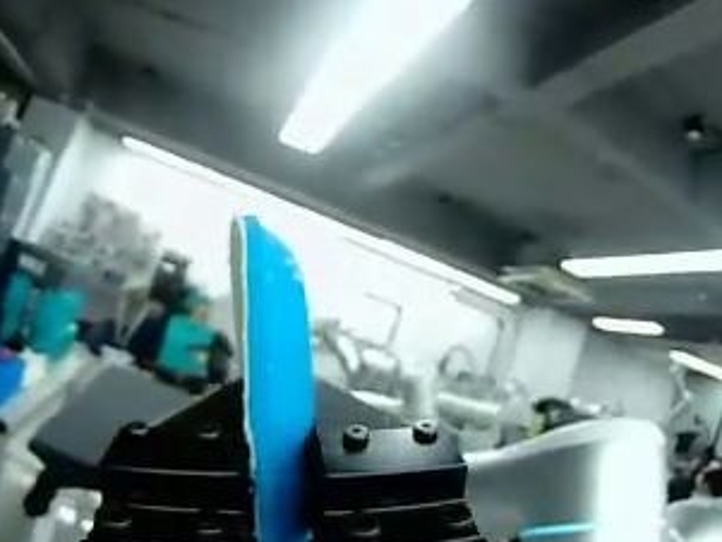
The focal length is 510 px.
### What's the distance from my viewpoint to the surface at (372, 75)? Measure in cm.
207.8

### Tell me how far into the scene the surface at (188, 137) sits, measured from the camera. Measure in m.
4.344

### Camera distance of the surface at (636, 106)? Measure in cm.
270.9

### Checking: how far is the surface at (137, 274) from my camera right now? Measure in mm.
4344

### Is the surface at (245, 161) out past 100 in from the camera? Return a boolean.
true

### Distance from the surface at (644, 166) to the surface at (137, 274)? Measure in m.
4.179

